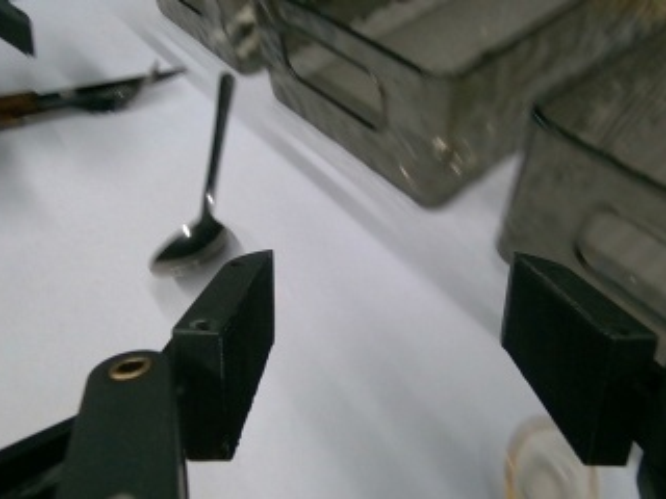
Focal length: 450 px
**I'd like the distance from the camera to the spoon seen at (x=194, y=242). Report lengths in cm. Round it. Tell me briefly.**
Depth: 22 cm.

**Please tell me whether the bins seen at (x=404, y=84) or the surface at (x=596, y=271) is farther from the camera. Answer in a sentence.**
That's the bins seen at (x=404, y=84).

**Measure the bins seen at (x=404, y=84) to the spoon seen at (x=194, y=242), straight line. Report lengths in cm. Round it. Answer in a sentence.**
I'd say 12 cm.

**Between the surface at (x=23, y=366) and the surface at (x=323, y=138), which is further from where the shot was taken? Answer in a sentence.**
It would be the surface at (x=323, y=138).

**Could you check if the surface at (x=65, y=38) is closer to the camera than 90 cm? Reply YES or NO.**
YES

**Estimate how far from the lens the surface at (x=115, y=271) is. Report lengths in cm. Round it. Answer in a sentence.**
It's about 23 cm away.

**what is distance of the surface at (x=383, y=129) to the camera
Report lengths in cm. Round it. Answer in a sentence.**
Its depth is about 22 cm.

